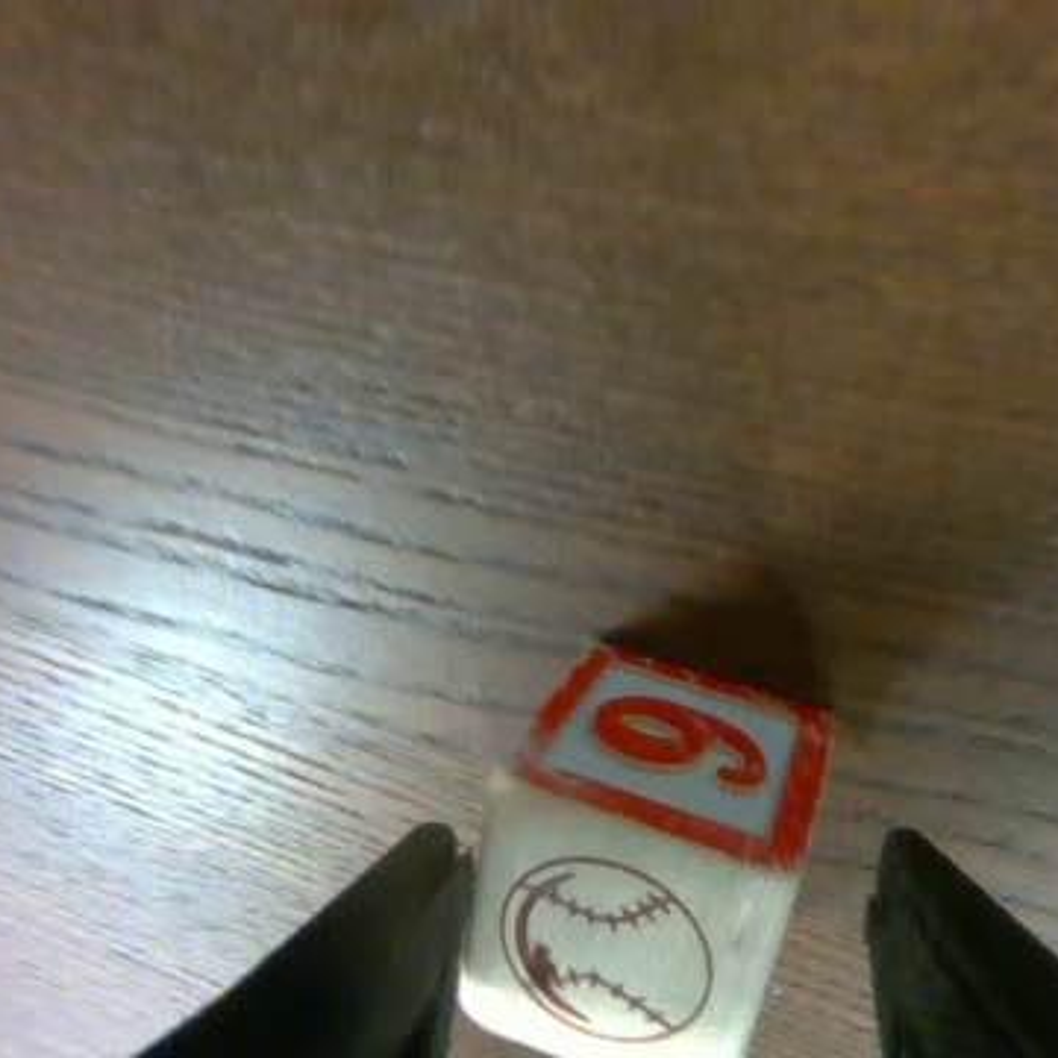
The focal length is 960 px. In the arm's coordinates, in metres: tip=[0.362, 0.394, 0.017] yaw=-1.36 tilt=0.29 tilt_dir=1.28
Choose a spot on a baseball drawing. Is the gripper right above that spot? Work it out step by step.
Baseball drawing: pixel (601, 936)
Where the gripper would land: (659, 876)
Error right in the picture ≈ -0.003 m
Error up in the picture ≈ 0.001 m
Picture right, in the arm's axes = (cos(yaw), sin(yaw)) = (cos(-1.36), sin(-1.36)) = (0.209, -0.978)
Picture up, in the arm's axes = (-sin(yaw), cos(yaw)) = (0.978, 0.209)
Move = error right × picture right + error up × picture up = -0.003 × (0.209, -0.978) + 0.001 × (0.978, 0.209) = (0.000, 0.003) m
Goal = tip + move = (0.362, 0.394) + (0.000, 0.003) = (0.362, 0.397) m
Distance to move = √(0.000² + 0.003²) = 0.003 m
Lined up (within 0.02 m)? 0.003 < 0.02, so yes
